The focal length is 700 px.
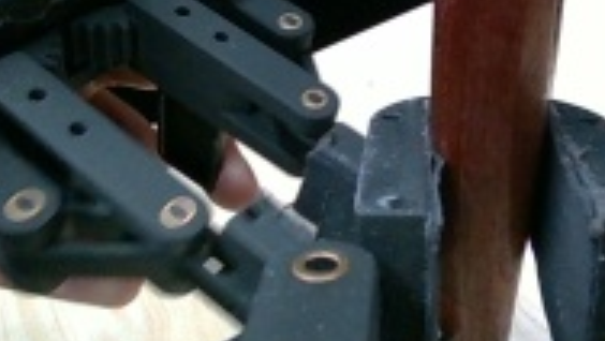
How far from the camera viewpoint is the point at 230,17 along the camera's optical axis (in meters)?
0.162

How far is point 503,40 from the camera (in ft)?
0.247

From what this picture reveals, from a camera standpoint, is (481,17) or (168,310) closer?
(481,17)

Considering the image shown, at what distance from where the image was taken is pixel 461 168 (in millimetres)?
85

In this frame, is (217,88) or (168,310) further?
(168,310)

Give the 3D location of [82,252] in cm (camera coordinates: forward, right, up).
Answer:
(13.5, -3.9, -1.4)

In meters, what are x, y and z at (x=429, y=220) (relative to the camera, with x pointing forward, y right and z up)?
(0.073, 0.014, -0.005)

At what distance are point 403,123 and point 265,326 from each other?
4.1 centimetres

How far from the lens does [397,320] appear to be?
3.07 inches

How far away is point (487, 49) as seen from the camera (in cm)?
7.6

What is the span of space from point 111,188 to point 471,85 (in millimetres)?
74

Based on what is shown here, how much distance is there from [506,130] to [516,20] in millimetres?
14

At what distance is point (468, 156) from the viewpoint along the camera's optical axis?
0.083 meters

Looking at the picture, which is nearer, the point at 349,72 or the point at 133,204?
the point at 133,204

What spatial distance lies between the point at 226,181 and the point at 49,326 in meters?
0.191

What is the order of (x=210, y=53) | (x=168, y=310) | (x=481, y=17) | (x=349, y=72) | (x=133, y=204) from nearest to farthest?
(x=481, y=17) → (x=133, y=204) → (x=210, y=53) → (x=168, y=310) → (x=349, y=72)

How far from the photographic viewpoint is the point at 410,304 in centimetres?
7.7

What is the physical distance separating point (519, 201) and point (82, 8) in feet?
0.360

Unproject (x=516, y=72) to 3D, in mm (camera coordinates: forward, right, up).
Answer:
(77, 25, 11)

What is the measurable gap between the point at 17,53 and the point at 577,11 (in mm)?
399

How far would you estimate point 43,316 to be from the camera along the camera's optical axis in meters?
0.365

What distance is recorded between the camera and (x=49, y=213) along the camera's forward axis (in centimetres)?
13.1

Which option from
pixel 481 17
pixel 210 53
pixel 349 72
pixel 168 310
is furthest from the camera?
pixel 349 72
